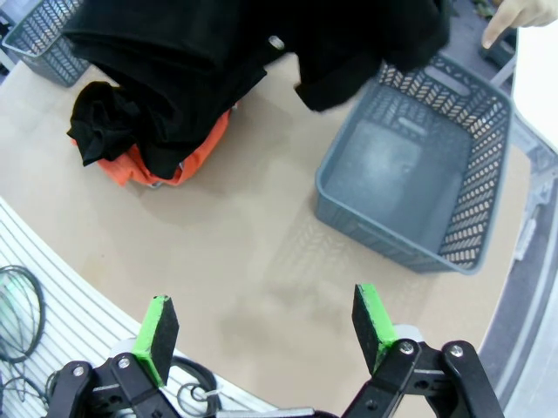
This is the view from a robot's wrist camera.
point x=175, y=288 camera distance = 43.2 cm
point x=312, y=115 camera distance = 50.1 cm
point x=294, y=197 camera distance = 46.6 cm
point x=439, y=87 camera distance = 44.8 cm
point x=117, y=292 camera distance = 42.9 cm
